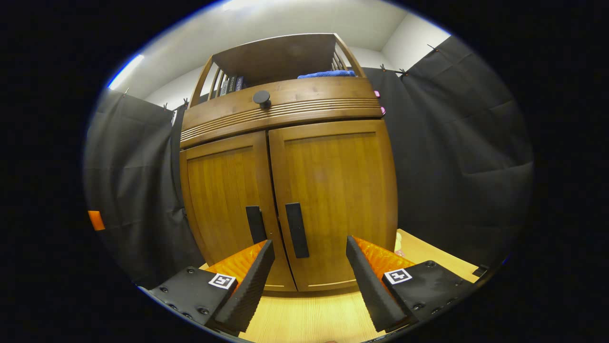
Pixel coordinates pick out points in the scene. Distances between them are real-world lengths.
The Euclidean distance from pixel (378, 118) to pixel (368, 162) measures 134 millimetres.
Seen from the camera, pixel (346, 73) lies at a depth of 351 millimetres.
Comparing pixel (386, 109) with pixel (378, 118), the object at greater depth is pixel (386, 109).
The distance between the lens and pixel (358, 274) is 91 millimetres.
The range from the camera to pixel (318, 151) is 322 millimetres.
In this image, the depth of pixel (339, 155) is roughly 319 millimetres.
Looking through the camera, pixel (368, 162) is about 314 millimetres away.
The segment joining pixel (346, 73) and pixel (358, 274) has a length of 515 millimetres.
